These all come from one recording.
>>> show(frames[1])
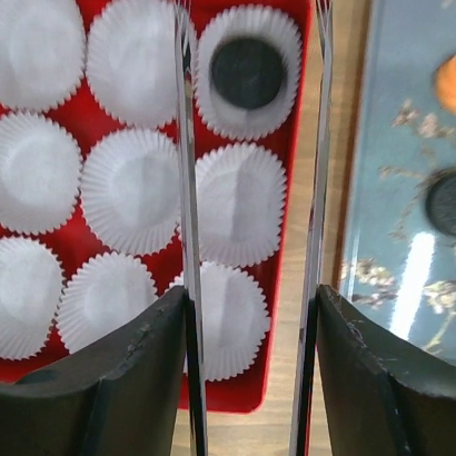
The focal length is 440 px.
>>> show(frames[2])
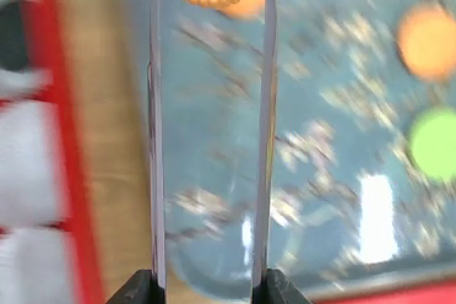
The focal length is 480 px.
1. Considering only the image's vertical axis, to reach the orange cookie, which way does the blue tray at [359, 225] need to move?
Up
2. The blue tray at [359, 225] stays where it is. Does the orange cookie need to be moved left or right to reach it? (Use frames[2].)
Left
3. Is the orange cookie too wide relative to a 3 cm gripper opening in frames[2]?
Yes
